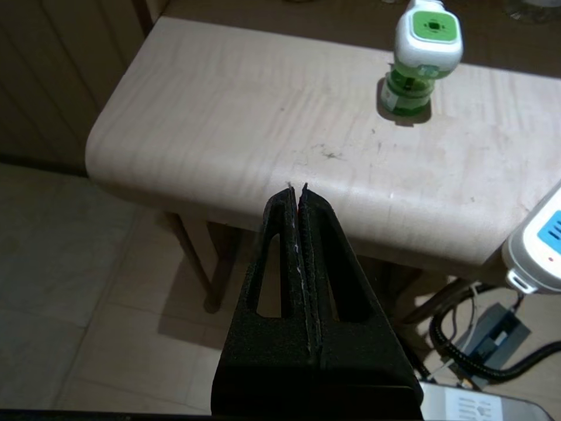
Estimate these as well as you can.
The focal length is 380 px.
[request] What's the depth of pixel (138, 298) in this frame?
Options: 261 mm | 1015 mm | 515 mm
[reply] 1015 mm
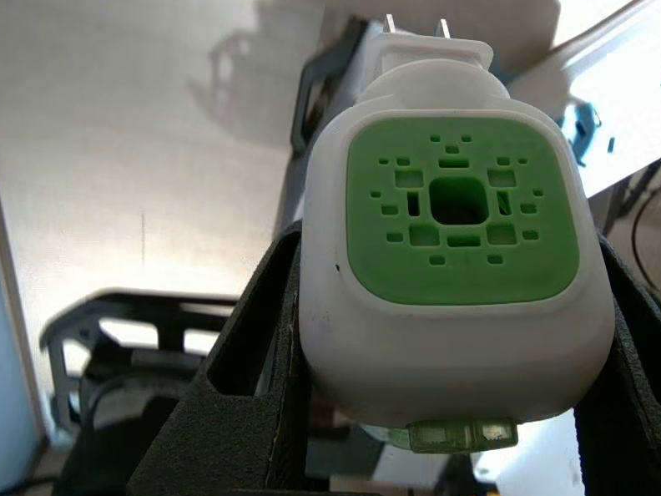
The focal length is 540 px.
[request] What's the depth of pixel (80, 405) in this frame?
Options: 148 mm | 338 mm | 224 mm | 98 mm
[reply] 338 mm
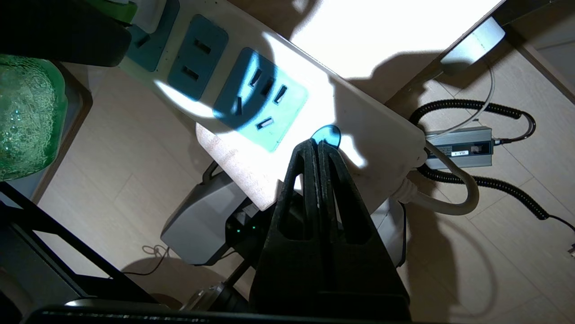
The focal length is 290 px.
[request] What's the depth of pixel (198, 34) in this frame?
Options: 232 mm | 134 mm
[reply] 134 mm
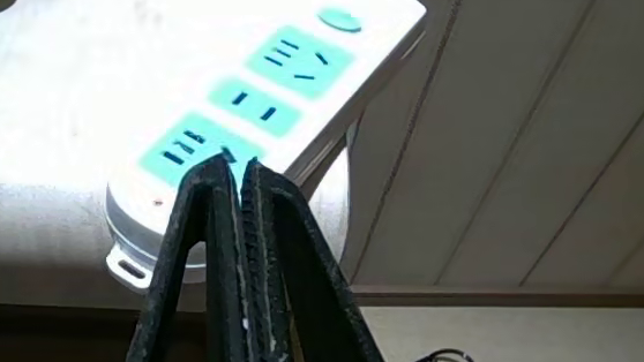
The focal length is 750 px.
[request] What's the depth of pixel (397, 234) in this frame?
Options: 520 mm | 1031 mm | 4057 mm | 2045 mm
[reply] 1031 mm
